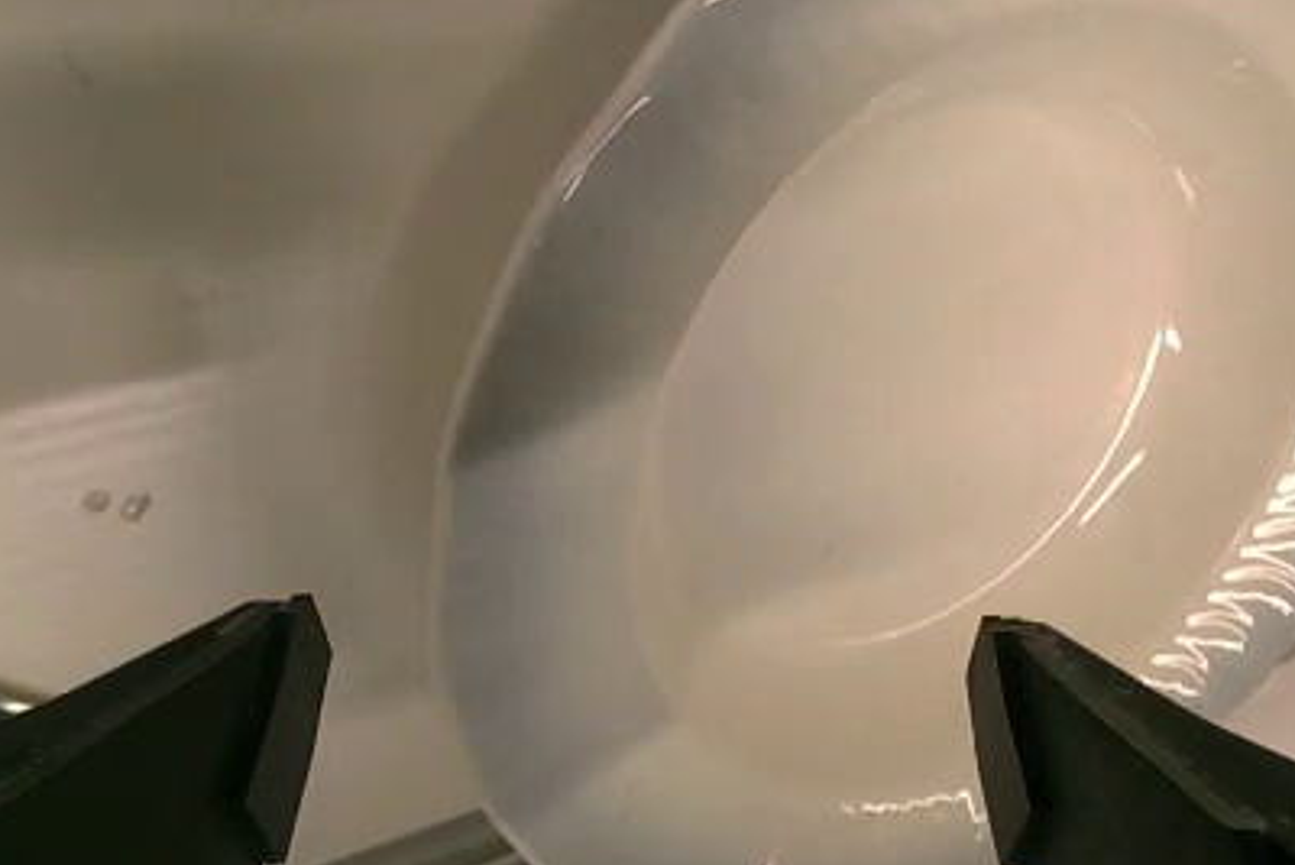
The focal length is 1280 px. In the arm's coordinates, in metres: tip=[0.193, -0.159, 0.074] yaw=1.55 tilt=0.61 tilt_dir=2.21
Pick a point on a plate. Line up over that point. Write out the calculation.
Plate: pixel (1008, 257)
Where the gripper would land: (543, 528)
Offset right in the image ≈ 0.108 m
Offset up in the image ≈ 0.009 m
Image right, in the arm's axes = (cos(yaw), sin(yaw)) = (cos(1.55), sin(1.55)) = (0.021, 1.000)
Image up, in the arm's axes = (-sin(yaw), cos(yaw)) = (-1.000, 0.021)
Move = offset right × image right + offset up × image up = 0.108 × (0.021, 1.000) + 0.009 × (-1.000, 0.021) = (-0.007, 0.108) m
Goal = tip + move = (0.193, -0.159) + (-0.007, 0.108) = (0.186, -0.051) m
Length of the move = √((-0.007)² + 0.108²) = 0.108 m
Lined up before moving (within 0.02 m)? 0.108 ≥ 0.02, so no
